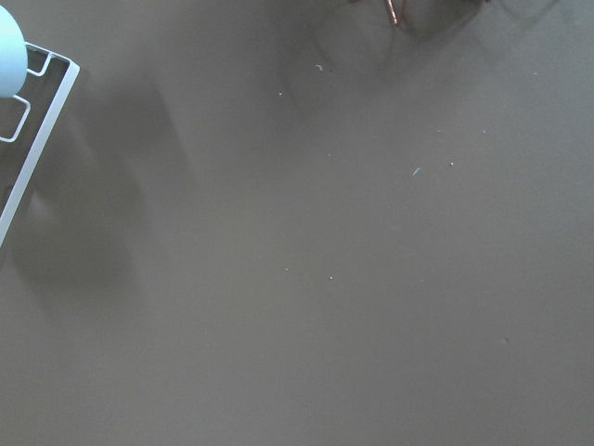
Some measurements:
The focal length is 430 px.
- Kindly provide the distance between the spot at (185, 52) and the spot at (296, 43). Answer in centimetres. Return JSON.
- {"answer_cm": 11.0}
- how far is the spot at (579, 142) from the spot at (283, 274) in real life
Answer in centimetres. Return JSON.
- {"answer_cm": 29.1}
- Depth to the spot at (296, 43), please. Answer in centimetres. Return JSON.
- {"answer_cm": 41.7}
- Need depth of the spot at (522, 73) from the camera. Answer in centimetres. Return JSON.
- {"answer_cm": 39.6}
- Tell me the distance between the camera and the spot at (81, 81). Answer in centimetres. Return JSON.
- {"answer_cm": 43.2}
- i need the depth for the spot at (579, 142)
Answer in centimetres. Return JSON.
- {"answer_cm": 38.6}
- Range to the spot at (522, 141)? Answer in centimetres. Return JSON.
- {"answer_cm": 39.0}
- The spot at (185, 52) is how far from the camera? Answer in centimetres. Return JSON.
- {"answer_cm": 42.5}
